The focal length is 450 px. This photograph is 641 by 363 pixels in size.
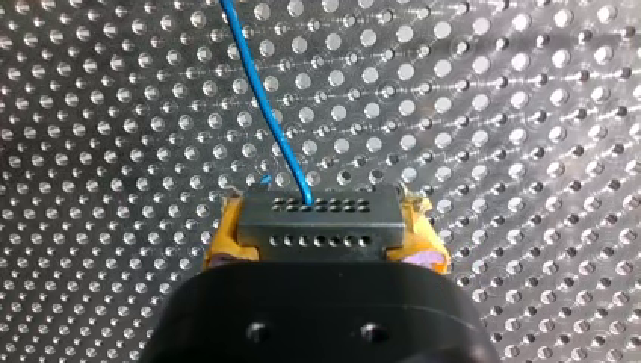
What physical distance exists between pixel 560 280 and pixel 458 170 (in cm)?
9.2

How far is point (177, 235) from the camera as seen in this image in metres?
0.320

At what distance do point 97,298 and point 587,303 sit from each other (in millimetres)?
342

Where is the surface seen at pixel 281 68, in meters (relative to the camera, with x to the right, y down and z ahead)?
(-0.024, -0.075, 0.271)

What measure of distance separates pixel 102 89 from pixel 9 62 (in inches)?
2.82

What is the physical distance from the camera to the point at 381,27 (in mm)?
253

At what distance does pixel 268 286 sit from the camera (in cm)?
8.5

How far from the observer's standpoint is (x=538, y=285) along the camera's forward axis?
0.279 meters

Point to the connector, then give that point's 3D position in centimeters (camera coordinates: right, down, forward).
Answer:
[318, 227], at (-0.1, 0.9, 12.4)

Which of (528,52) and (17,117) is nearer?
(528,52)

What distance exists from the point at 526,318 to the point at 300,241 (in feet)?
0.718

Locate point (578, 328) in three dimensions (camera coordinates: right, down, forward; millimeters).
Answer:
(157, 83, 281)

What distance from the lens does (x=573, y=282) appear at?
0.900ft

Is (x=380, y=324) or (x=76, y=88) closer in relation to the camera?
(x=380, y=324)

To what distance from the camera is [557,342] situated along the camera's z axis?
11.28 inches

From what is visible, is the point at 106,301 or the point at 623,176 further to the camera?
the point at 106,301

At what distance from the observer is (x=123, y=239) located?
1.085 feet

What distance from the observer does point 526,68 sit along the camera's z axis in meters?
0.244
